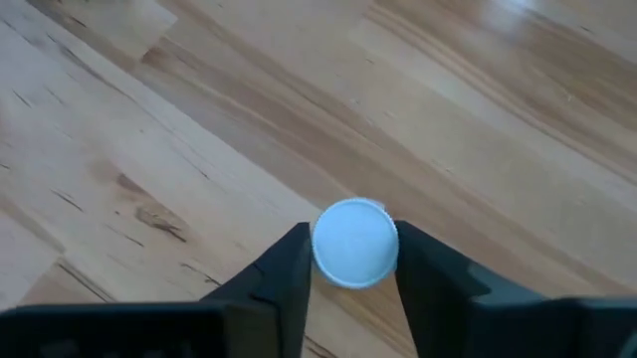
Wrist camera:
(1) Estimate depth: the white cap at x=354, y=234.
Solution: 9.4 cm
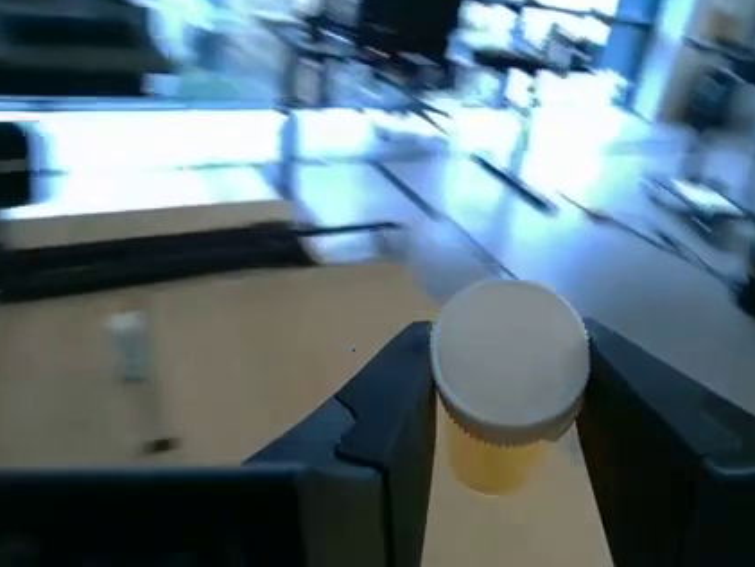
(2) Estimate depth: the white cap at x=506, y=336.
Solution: 9.2 cm
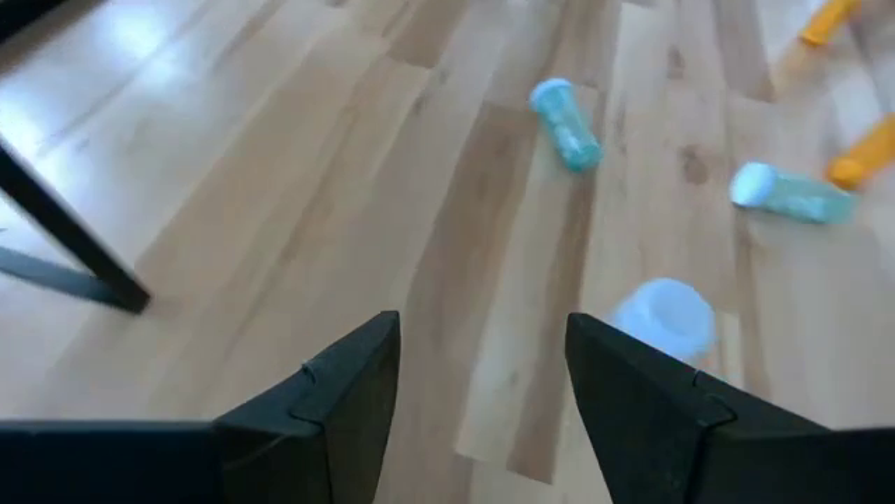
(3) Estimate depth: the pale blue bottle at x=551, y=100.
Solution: 30.5 cm
